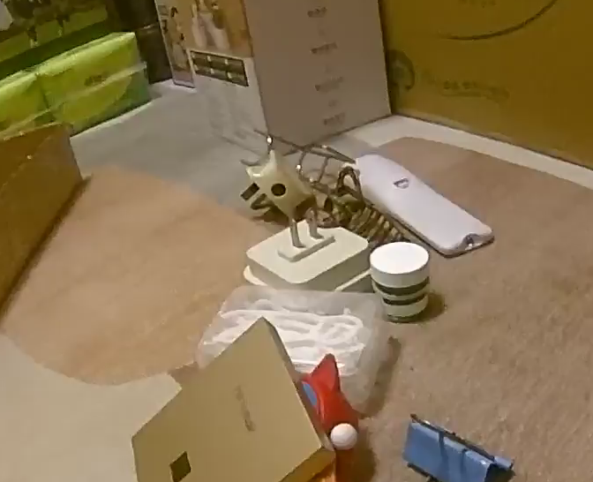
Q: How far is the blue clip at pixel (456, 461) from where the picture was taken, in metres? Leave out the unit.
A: 0.242
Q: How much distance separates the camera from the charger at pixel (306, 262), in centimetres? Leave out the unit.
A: 36.5
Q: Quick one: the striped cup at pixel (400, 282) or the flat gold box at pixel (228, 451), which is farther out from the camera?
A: striped cup
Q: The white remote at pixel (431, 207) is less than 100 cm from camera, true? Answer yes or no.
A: Yes
